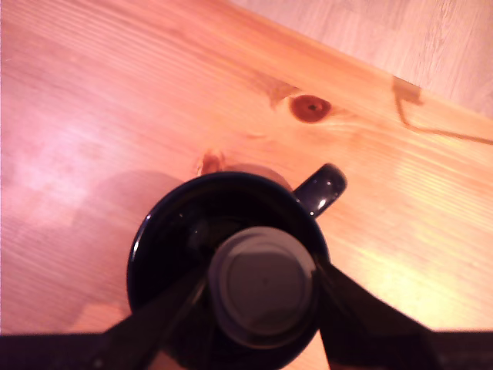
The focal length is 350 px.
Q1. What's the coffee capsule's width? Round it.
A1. 3 centimetres

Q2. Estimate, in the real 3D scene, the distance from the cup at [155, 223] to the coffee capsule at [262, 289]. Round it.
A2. 6 centimetres

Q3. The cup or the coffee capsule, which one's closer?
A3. The coffee capsule

